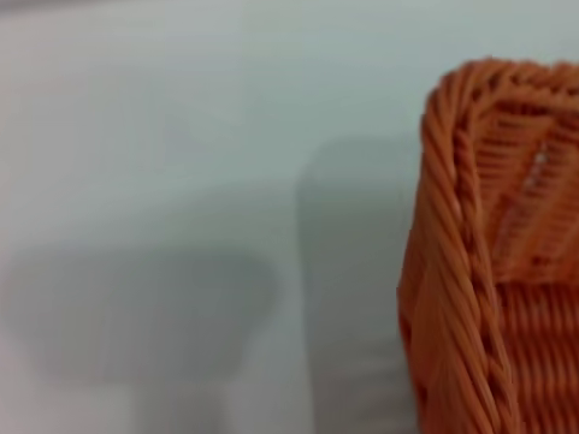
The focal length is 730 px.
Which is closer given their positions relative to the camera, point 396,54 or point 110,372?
point 110,372

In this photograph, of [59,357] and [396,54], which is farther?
[396,54]

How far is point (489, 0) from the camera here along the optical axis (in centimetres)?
45.7

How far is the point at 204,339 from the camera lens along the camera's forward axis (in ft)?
1.075

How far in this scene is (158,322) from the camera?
12.93 inches

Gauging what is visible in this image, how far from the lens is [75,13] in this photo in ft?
1.314

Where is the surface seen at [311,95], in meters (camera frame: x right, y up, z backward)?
(0.012, 0.066, -0.399)

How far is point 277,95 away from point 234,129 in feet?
0.109

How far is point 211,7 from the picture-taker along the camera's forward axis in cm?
41.7

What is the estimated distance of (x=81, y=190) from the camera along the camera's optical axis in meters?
0.352

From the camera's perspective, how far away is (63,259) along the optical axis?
1.100 ft

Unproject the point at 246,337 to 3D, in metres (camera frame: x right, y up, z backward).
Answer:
(-0.019, -0.054, -0.331)

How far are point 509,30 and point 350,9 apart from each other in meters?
0.100

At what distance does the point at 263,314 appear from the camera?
1.106ft

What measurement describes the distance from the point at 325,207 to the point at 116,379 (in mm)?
129

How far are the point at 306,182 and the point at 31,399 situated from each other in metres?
0.161
